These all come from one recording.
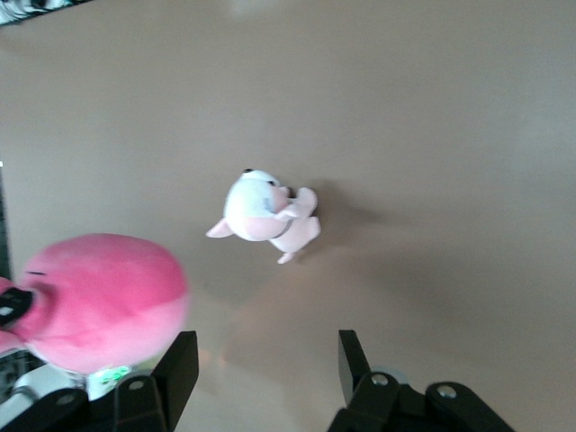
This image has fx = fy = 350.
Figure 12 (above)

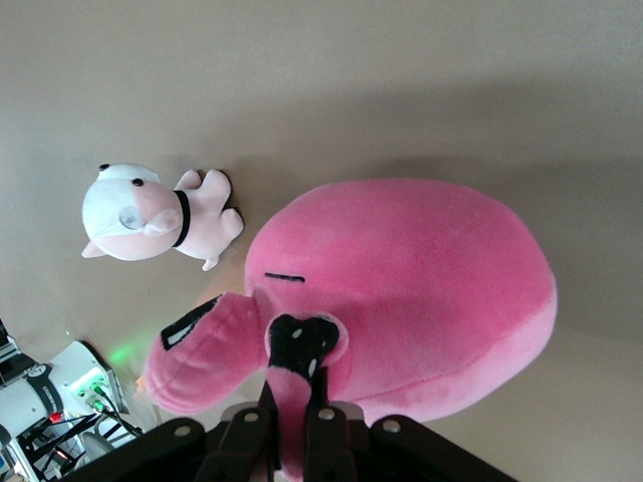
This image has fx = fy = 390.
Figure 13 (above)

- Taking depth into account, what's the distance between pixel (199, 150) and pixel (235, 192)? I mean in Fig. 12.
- 11.7 in
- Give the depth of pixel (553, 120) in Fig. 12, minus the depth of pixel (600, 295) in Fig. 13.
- 4.6 in
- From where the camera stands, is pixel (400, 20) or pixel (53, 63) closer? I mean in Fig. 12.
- Pixel (400, 20)
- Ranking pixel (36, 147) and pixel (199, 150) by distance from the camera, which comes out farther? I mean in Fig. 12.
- Pixel (36, 147)
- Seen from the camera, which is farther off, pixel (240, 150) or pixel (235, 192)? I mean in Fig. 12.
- Pixel (240, 150)
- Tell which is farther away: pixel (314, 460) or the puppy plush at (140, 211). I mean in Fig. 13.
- The puppy plush at (140, 211)
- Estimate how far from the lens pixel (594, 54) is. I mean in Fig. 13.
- 10.9 in
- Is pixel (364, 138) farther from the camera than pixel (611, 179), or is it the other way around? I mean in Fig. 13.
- Pixel (364, 138)
